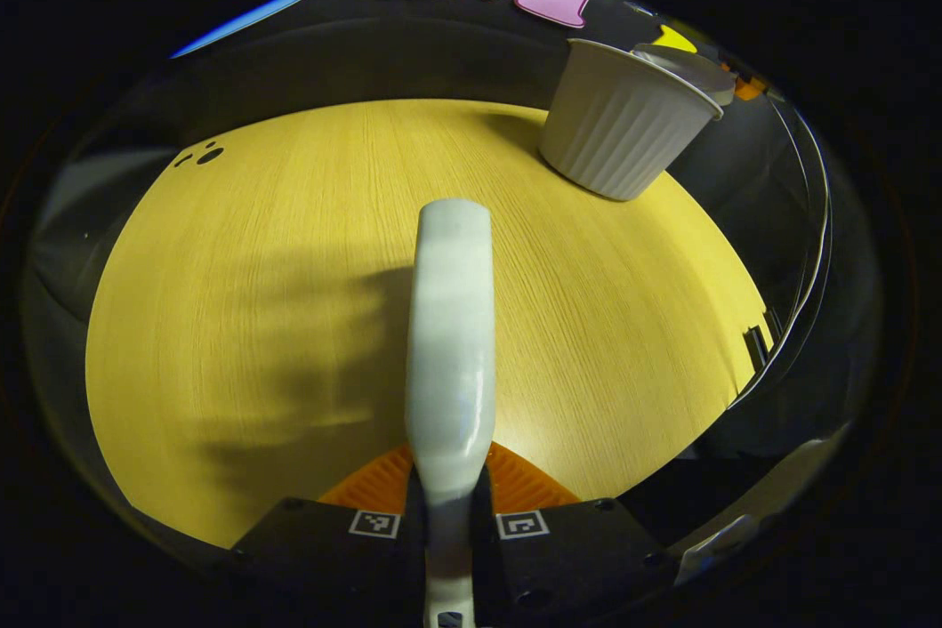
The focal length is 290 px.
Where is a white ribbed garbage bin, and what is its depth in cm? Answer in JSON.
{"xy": [618, 130], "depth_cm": 20.0}
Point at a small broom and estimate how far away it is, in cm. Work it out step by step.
Pixel: (450, 343)
Edges: (406, 413), (495, 413)
Span in pixels = 495 - 406 = 89 px
True span ≈ 3.2 cm
Depth = focal length · true span / span in pixels = 290 · 3.2 / 89 = 10.4 cm
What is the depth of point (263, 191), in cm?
23.1
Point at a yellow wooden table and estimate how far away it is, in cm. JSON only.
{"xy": [251, 280], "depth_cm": 19.0}
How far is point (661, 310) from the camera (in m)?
0.23
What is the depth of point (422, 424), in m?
0.10
